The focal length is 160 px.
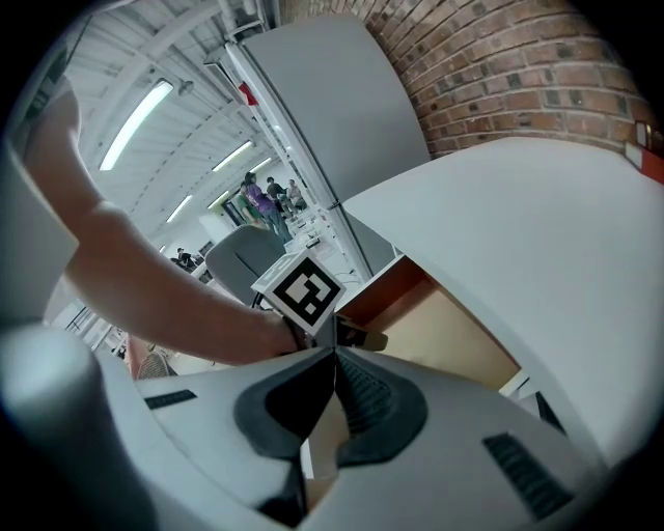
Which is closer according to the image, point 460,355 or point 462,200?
point 462,200

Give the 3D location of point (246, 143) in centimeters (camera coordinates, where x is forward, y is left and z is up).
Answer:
(292.0, 217.6, 312.0)

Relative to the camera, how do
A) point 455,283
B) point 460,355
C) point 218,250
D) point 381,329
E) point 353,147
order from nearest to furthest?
point 455,283, point 460,355, point 381,329, point 353,147, point 218,250

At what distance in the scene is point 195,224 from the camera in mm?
3540

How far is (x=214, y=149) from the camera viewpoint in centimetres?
260.3

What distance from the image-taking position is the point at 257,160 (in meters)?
3.60

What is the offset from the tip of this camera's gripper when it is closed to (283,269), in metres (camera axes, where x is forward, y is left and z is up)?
(0.042, 0.043, 0.055)

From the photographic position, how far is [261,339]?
13.6cm

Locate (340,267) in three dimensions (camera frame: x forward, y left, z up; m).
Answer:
(1.609, -0.057, 0.038)

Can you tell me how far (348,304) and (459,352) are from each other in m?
0.24

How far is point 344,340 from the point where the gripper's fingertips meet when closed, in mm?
84

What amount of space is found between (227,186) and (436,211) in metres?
5.30

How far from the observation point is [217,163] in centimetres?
311.7

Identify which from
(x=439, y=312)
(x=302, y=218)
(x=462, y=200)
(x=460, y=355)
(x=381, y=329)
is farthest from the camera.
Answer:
(x=302, y=218)

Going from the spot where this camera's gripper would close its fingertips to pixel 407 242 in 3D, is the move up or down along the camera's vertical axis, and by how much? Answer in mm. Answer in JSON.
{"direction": "up", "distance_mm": 75}

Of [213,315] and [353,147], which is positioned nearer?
[213,315]

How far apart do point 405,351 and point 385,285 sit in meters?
0.15

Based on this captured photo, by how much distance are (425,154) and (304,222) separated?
9.355 feet

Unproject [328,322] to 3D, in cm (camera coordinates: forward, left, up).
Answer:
(15.8, 0.7, -5.3)

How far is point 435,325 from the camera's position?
0.27m

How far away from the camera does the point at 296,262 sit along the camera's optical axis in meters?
0.15

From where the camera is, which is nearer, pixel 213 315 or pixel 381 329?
pixel 213 315

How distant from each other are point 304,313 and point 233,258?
749 mm

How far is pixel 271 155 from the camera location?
3.65 m

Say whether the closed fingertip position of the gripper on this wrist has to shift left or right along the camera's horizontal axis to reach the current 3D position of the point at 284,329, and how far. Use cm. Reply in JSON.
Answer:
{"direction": "left", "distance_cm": 4.4}

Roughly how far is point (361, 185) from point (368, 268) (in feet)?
1.31

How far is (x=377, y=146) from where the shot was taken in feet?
1.71
